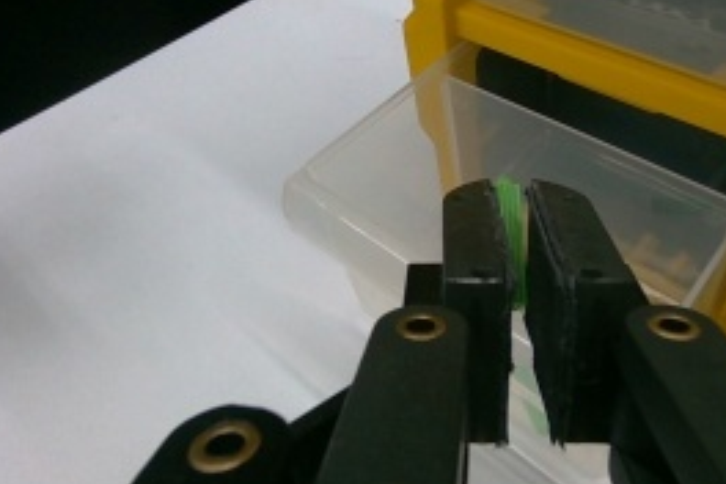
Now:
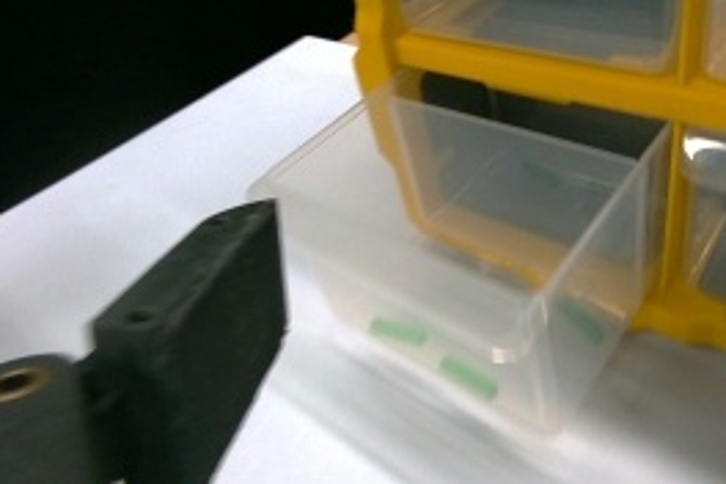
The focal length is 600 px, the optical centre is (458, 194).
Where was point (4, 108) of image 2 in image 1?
out of view
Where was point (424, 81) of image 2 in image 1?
[481, 55]
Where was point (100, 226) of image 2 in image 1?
[102, 163]
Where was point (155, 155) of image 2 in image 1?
[161, 84]
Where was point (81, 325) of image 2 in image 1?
[82, 278]
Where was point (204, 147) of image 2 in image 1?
[215, 79]
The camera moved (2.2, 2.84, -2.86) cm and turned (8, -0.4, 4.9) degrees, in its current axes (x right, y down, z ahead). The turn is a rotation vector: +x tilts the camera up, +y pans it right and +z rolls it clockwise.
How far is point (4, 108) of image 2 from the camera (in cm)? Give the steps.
Match in image 1: out of view, so can't triangulate
Depth by eye ≈ 93.7 cm
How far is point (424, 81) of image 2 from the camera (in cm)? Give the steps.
Match in image 1: (481, 55)
Lens distortion: small
With the camera's turn undone = (481, 55) rotated by (-8, 0.4, -4.9) degrees = (476, 139)
Disparity in y = 139 - 81 = 58 px
Pixels from centre = 139 - 194 = -55 px
Depth = (focal length × move down - pixels from centre × move ahead) / disparity = (600 × 2.84 - (-55) × (-2.86)) / 58 = (1704 - 157.3) / 58 = 1546.7 / 58 = 26.7 cm
